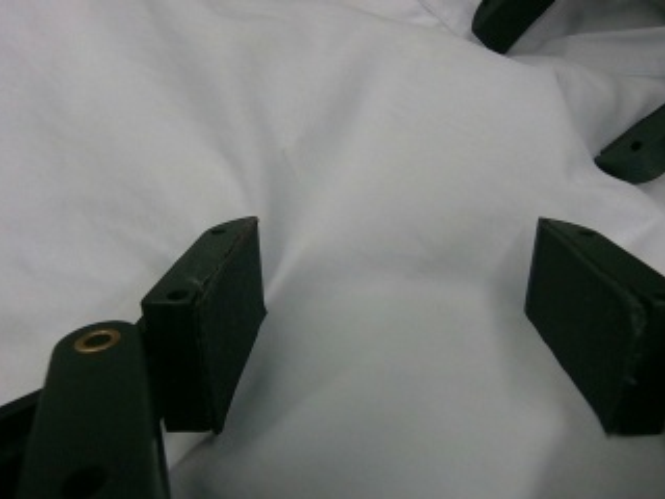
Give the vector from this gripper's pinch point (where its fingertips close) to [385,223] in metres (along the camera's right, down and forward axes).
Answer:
(-0.002, -0.014, 0.007)

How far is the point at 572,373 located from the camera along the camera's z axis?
82mm

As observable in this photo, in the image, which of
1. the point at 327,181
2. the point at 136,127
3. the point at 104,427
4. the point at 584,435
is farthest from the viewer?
the point at 136,127

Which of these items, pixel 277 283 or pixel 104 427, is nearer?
pixel 104 427

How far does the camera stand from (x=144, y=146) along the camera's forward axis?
162 mm

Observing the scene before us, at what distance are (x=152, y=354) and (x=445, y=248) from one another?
0.075 metres

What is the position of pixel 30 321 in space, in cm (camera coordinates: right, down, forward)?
(-8.1, 1.9, 12.5)

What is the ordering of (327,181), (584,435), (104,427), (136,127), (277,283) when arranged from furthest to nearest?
(136,127) → (327,181) → (277,283) → (584,435) → (104,427)

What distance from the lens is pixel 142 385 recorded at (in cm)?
6.0

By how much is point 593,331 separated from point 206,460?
7.5 cm

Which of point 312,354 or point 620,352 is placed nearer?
point 620,352

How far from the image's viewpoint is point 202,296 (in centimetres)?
7.2

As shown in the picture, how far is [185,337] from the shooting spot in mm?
71

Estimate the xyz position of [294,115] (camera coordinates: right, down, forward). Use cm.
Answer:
(-1.4, -4.8, 16.3)

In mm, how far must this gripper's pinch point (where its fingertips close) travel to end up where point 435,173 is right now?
37

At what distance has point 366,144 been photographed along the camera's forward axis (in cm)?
14.5

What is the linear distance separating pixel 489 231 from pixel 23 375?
0.409ft

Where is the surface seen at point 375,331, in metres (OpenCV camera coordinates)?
(0.010, 0.018, 0.100)

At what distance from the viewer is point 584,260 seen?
0.079 metres

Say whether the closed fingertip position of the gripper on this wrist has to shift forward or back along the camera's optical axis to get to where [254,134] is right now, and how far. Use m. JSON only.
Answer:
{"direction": "forward", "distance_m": 0.049}

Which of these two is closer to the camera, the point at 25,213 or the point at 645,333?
the point at 645,333

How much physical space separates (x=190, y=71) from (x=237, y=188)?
6.8 cm

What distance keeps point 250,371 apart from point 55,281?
73 mm

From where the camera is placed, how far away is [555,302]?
0.289 feet

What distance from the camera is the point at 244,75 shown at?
0.177m

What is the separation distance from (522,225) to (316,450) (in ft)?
0.255

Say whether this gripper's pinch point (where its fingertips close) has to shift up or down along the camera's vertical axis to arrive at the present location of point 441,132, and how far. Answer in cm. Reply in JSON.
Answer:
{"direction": "up", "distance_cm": 4.5}
